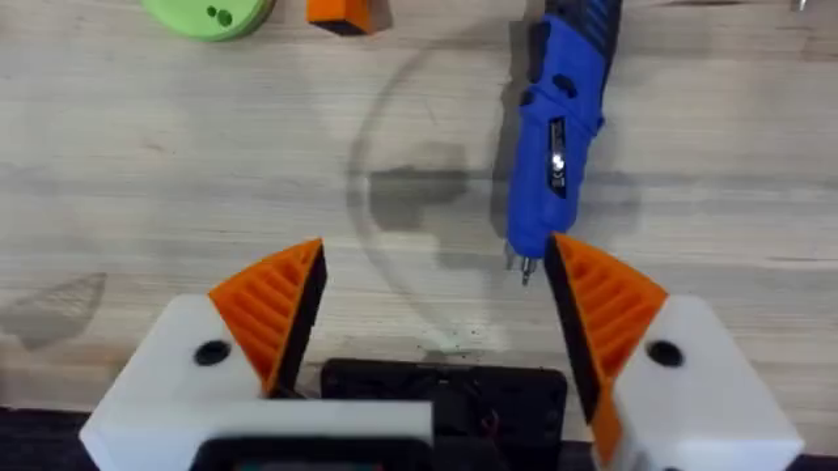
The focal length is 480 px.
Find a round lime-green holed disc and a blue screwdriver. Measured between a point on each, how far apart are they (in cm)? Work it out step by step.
Round lime-green holed disc: pixel (214, 20), depth ≈ 30.4 cm
Blue screwdriver: pixel (574, 33), depth ≈ 28.1 cm
Gap across the image ≈ 22.2 cm
Depth gap = 30.4 − 28.1 = 2.3 cm
Straight-line distance = √(gap across the image² + depth gap²) = √(22.2² + 2.3²) = 22.3 cm
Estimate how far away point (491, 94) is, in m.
0.329
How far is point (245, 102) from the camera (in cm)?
33.9
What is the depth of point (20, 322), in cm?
40.1
